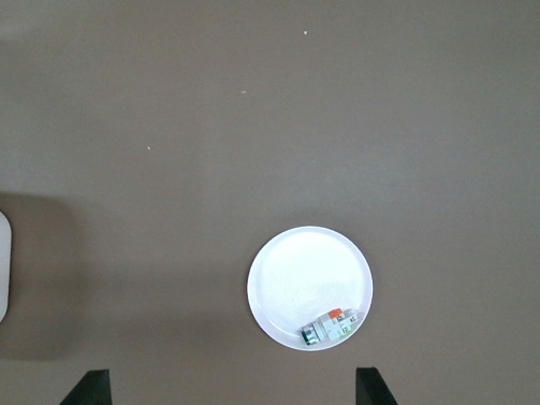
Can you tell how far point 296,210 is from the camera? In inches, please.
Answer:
24.8
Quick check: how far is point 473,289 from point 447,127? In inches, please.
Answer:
9.7
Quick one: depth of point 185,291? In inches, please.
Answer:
24.7
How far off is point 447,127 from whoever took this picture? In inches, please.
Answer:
24.8
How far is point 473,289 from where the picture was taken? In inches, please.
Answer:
24.5
